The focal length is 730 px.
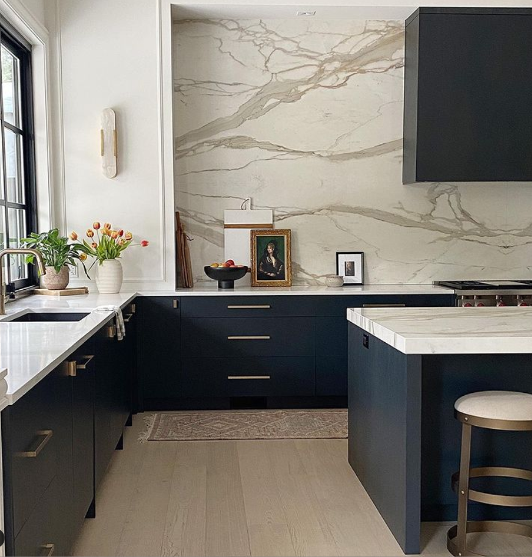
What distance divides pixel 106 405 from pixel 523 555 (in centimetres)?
182

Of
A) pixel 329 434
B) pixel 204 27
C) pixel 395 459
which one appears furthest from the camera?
pixel 204 27

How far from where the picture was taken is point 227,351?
4.68 metres

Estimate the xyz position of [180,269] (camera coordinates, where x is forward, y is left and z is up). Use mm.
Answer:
(4996, 589, 59)

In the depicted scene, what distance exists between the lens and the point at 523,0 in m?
4.82

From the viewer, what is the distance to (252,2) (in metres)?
4.66

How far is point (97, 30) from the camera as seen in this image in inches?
184

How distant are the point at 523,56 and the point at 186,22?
7.44ft

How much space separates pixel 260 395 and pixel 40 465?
9.23 feet

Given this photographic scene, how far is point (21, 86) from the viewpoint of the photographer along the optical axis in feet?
14.8

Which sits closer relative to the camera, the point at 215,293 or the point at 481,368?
the point at 481,368

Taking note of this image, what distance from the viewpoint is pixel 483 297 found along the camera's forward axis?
4.64 m

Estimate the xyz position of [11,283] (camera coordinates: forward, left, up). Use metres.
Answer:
(4.00, 1.40, -0.03)

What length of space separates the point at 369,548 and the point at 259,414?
200 centimetres

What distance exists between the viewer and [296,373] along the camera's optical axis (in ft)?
15.5

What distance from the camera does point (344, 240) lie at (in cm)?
521

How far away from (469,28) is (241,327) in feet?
7.98

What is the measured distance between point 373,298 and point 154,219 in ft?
4.98

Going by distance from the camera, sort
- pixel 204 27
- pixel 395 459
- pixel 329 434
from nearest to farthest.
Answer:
pixel 395 459
pixel 329 434
pixel 204 27

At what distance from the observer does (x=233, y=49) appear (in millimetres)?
5055

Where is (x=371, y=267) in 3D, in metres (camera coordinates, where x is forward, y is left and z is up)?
(5.23, -0.76, 0.08)

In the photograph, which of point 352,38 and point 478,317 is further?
point 352,38

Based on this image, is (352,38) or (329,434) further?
(352,38)
